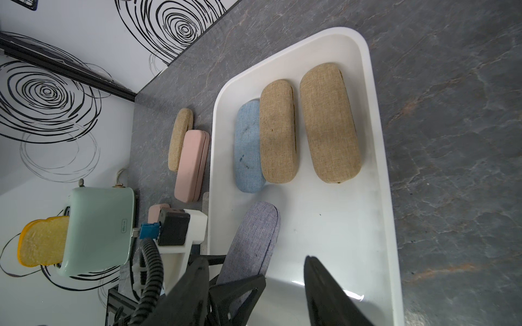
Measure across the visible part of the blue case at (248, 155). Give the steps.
True span ~ 15.4 cm
Endpoints: (244, 104), (251, 193)
Span in pixels = sqrt((251 - 244)**2 + (193 - 104)**2) = 89 px
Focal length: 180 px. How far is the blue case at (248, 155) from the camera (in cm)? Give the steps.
Distance from the camera = focal length * true span / span in pixels = 180 * 15.4 / 89 = 31.1 cm
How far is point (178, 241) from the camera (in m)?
0.191
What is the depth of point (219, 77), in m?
0.458
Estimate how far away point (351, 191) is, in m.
0.246
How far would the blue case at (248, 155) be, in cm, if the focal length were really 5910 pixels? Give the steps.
Distance from the camera = focal length * true span / span in pixels = 5910 * 15.4 / 89 = 1022.6 cm
